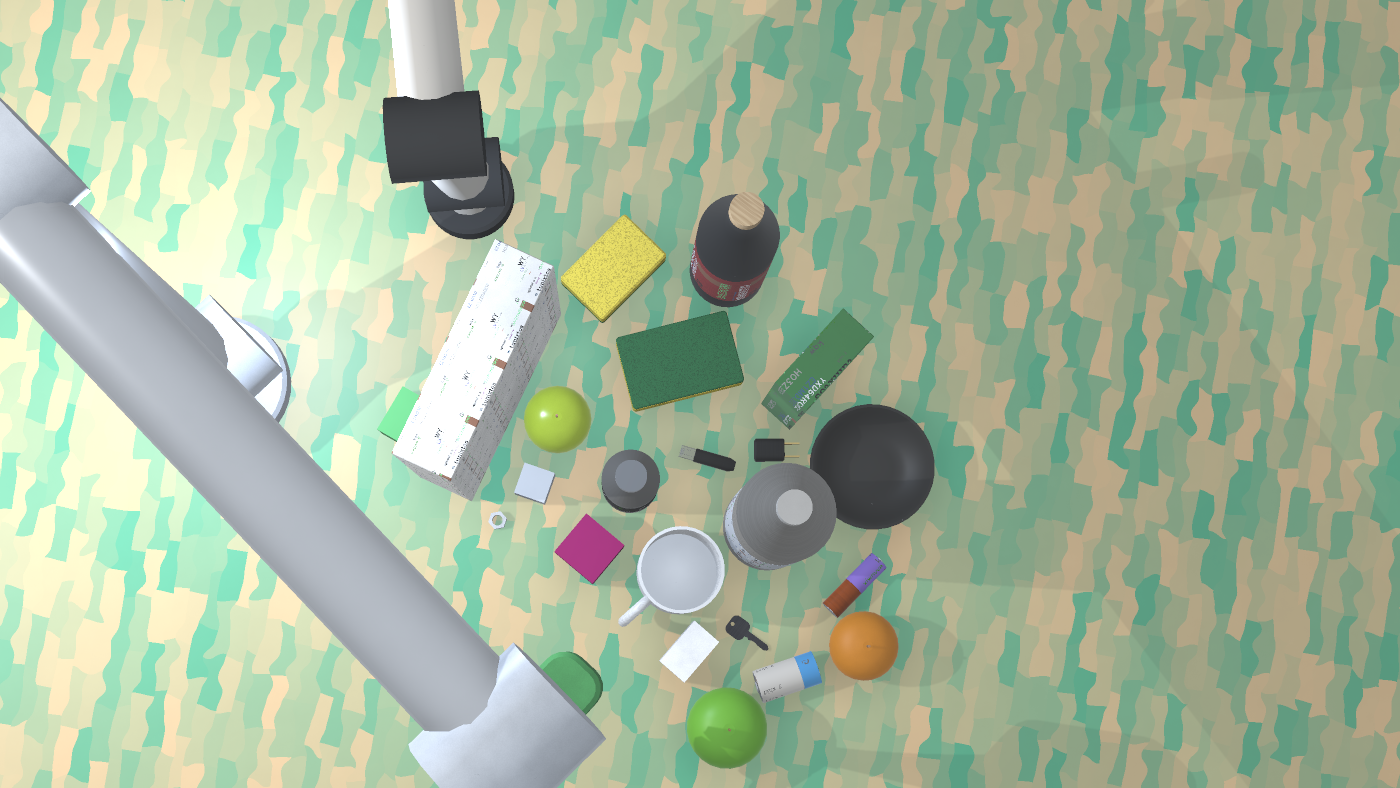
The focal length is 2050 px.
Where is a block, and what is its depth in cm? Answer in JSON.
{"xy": [689, 651], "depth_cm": 199.2}
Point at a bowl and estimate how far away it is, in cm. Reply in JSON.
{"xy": [874, 465], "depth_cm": 205.1}
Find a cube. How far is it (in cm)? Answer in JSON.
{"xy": [534, 483], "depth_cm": 200.7}
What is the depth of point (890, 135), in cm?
209.5
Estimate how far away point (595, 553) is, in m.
1.985
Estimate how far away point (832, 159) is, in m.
2.089
